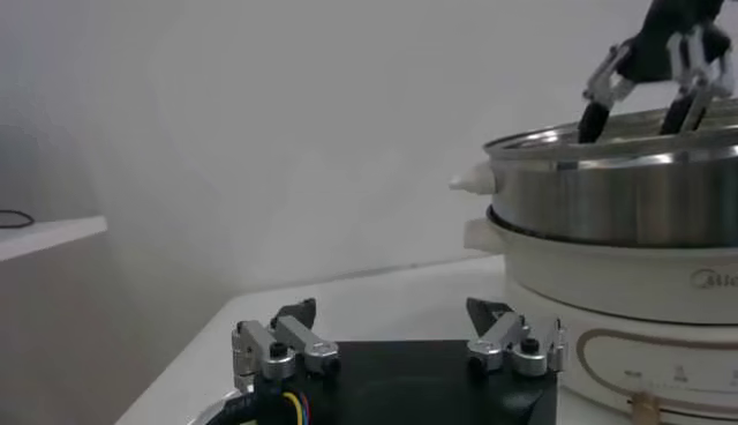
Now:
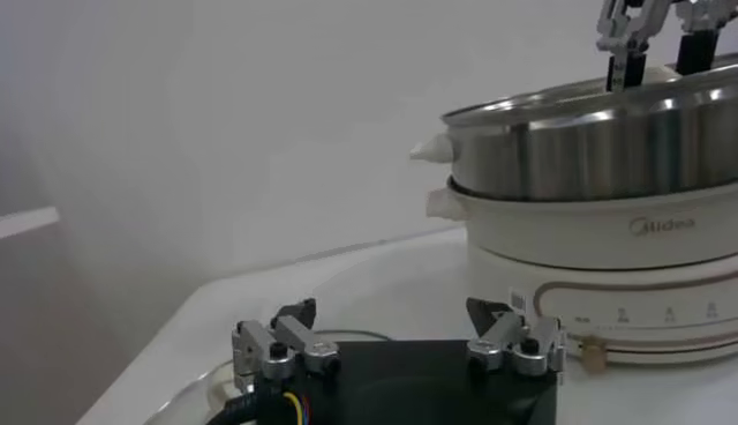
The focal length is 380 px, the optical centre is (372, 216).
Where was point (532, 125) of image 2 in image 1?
[582, 163]
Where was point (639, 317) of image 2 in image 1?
[700, 377]
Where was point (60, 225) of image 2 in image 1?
[108, 234]
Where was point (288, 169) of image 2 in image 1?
[324, 188]
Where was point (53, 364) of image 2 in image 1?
[91, 365]
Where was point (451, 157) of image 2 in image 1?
[492, 188]
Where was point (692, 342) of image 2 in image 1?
out of view
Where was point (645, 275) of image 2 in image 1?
[707, 331]
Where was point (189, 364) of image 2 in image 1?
[218, 381]
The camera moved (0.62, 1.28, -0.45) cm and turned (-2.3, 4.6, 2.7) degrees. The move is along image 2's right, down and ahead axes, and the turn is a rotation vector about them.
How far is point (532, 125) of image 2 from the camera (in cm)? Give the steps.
Match in image 1: (582, 163)
Lens distortion: small
Corrected for the turn = (582, 163) rotated by (2.3, -4.6, -2.7) degrees = (542, 141)
Disparity in y = 141 - 125 = 16 px
Pixels from centre = 141 - 216 = -75 px
Depth = (focal length * move down - pixels from centre * move ahead) / disparity = (380 * 1.28 - (-75) * (-0.45)) / 16 = (486.4 - 33.75) / 16 = 452.65 / 16 = 28.3 cm
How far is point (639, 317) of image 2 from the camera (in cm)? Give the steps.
Match in image 1: (700, 377)
Lens distortion: small
Corrected for the turn = (700, 377) rotated by (2.3, -4.6, -2.7) degrees = (652, 336)
Disparity in y = 336 - 317 = 19 px
Pixels from centre = 336 - 216 = 120 px
Depth = (focal length * move down - pixels from centre * move ahead) / disparity = (380 * 1.28 - 120 * (-0.45)) / 19 = (486.4 - (-54)) / 19 = 540.4 / 19 = 28.4 cm
